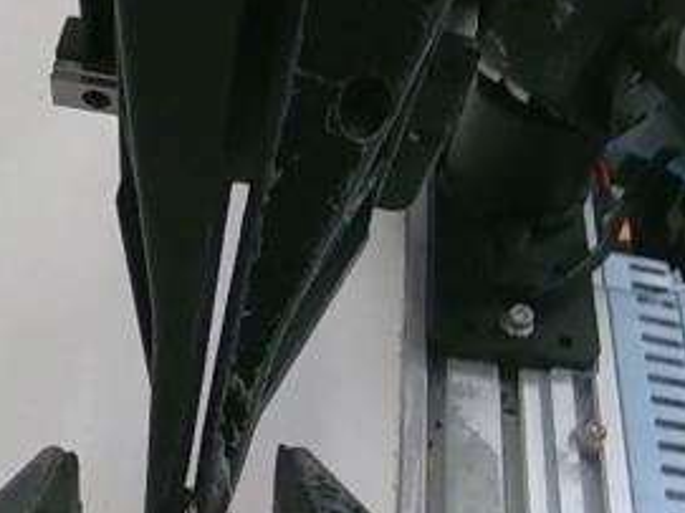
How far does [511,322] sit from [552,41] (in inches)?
4.46

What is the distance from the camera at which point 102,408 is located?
370 millimetres

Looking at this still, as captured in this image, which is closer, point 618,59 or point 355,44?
point 355,44

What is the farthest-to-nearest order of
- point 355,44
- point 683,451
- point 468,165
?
1. point 468,165
2. point 683,451
3. point 355,44

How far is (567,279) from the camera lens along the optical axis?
0.437 metres

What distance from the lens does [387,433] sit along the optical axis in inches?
15.27

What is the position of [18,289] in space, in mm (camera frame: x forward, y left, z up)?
(402, 135, -13)

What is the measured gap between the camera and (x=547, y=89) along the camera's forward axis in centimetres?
39.1

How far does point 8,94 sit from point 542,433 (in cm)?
29.7

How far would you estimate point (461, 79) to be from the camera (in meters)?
0.179

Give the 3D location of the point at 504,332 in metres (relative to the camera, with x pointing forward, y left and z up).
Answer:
(0.425, -0.066, -0.032)

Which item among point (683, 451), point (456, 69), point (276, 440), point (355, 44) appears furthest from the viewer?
point (683, 451)

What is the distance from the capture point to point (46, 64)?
50.3 cm

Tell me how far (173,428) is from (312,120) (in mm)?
53

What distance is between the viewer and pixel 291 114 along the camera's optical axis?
146 mm

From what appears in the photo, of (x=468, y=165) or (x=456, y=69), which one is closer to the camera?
(x=456, y=69)

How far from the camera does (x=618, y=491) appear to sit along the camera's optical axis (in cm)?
39.0

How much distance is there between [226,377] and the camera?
0.155m

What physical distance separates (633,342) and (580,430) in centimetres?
5.9

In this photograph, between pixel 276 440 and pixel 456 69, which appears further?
pixel 276 440

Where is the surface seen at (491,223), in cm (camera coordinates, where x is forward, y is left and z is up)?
(45.8, -6.4, 1.4)

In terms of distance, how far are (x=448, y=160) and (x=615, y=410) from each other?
0.433ft
